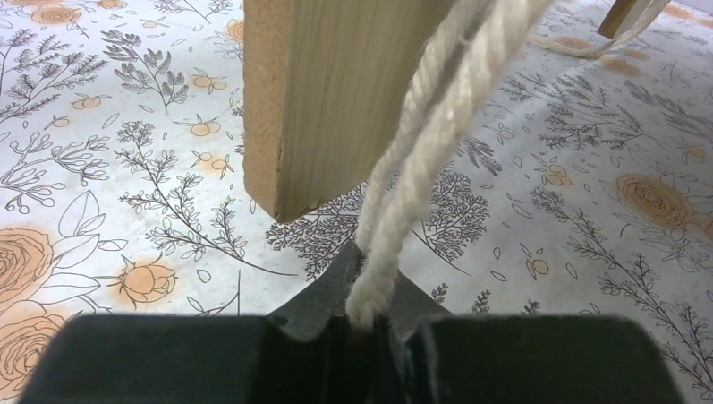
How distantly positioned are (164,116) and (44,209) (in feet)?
0.243

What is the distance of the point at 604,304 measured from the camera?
0.158m

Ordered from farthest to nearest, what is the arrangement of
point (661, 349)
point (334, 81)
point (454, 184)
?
point (454, 184) > point (661, 349) > point (334, 81)

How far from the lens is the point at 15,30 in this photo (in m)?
0.259

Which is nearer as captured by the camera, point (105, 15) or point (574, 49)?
point (105, 15)

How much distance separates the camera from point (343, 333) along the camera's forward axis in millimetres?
83

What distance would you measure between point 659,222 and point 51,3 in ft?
1.393

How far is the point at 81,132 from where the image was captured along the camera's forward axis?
0.651 feet

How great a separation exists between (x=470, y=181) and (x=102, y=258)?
6.65 inches

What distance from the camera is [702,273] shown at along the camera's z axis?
0.173 metres

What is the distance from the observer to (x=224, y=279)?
0.150 m

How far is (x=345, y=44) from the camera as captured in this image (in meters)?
0.072

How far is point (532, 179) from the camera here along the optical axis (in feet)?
0.676

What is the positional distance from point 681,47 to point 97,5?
502mm

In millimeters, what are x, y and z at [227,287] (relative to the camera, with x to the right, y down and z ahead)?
(-49, 32, 148)

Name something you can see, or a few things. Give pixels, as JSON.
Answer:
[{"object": "cream twisted cord", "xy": [429, 135]}]

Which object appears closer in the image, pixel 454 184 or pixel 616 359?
pixel 616 359

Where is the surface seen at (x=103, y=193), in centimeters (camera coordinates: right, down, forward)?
(-11.2, -0.4, 17.3)
